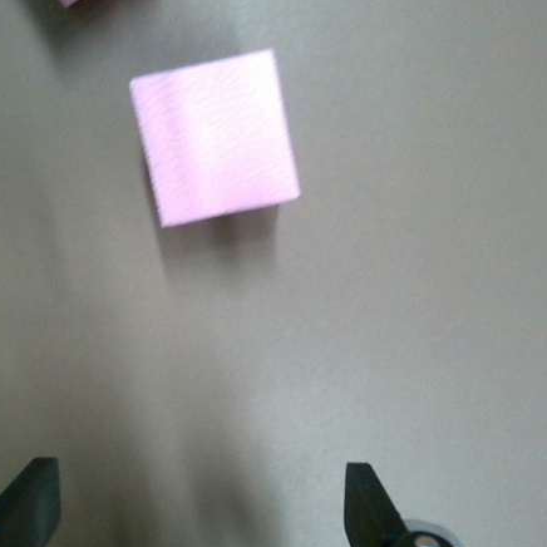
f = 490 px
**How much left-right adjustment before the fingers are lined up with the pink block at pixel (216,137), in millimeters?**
3 right

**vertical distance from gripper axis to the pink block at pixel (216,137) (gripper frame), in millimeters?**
127 up

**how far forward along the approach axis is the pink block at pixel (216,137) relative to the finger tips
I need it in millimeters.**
46

